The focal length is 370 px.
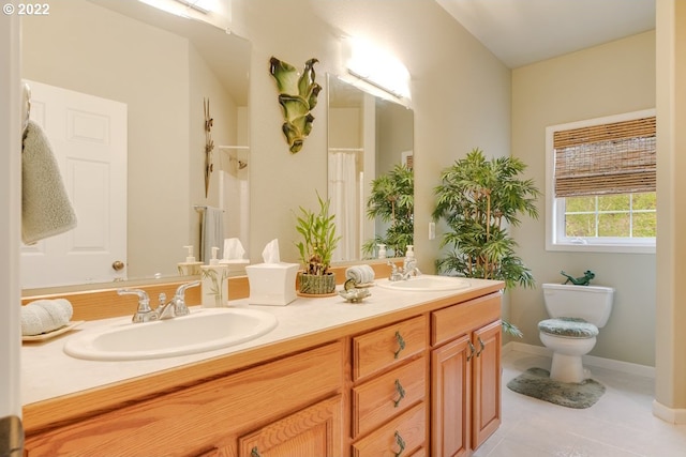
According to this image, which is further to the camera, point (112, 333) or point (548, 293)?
point (548, 293)

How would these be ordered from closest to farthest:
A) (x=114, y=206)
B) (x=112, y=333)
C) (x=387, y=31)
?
1. (x=112, y=333)
2. (x=114, y=206)
3. (x=387, y=31)

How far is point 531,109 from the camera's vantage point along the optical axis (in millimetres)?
3488

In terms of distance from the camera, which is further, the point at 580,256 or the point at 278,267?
the point at 580,256

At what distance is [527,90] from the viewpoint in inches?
138

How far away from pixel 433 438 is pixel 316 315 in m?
0.76

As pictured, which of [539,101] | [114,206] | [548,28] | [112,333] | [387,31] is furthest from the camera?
[539,101]

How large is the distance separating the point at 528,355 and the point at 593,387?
72cm

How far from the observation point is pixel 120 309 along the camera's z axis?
3.63 feet

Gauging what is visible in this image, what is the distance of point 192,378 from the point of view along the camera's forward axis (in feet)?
2.31

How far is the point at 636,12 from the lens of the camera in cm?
264

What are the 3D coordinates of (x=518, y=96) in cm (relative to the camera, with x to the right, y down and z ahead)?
(171, -129, 358)

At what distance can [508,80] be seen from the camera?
11.7 ft

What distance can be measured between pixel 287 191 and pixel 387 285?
68cm

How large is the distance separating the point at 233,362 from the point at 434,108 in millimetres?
2284

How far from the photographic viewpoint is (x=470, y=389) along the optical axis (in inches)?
65.8

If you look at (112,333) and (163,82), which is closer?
(112,333)

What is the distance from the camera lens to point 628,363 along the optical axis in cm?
295

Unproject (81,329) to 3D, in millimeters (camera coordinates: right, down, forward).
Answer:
(-690, 266, 968)

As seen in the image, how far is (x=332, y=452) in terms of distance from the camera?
1.01 metres

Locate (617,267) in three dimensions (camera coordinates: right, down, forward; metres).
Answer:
(2.25, 0.32, 2.99)

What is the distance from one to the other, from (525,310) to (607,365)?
2.37 feet

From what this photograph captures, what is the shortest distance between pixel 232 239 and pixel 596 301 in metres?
2.88
